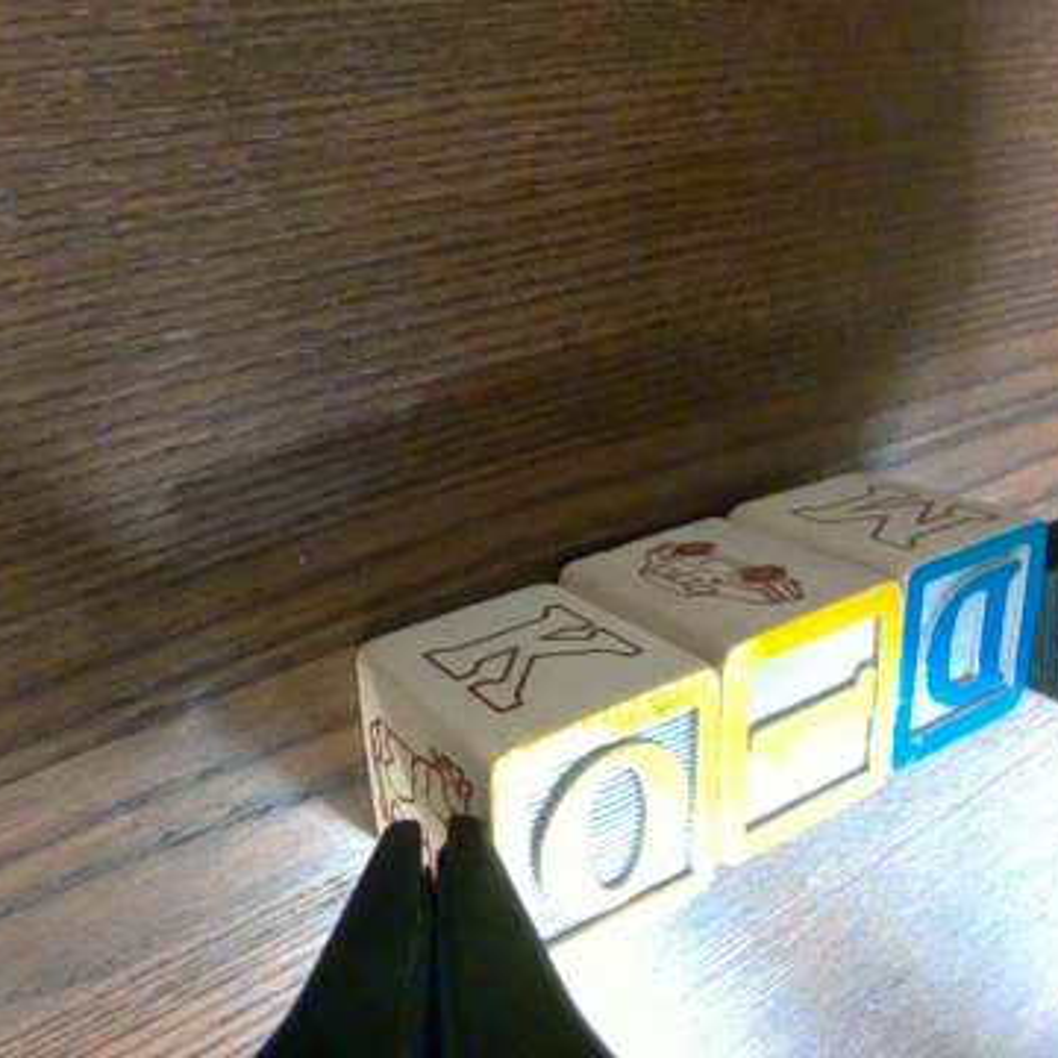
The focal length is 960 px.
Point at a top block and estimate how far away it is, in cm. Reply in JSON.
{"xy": [959, 548], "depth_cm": 12.6}
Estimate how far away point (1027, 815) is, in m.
0.235
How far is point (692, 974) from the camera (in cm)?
17.2
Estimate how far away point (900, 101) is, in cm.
14.6
